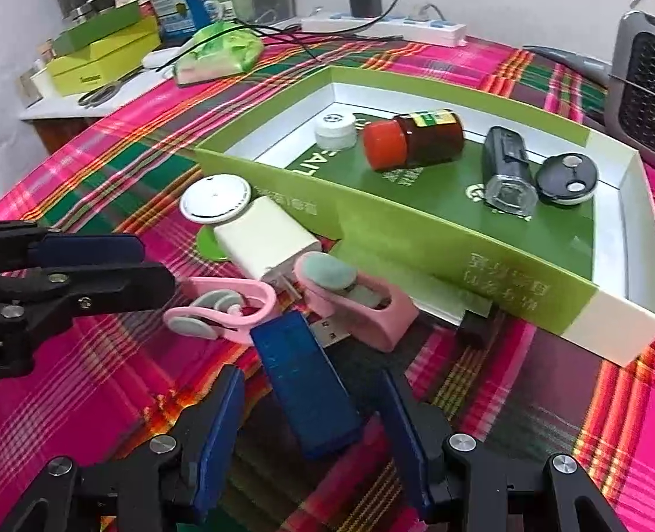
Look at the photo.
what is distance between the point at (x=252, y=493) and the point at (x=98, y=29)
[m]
0.685

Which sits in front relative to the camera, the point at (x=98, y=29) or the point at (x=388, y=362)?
point at (x=388, y=362)

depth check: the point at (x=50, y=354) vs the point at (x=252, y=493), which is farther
point at (x=50, y=354)

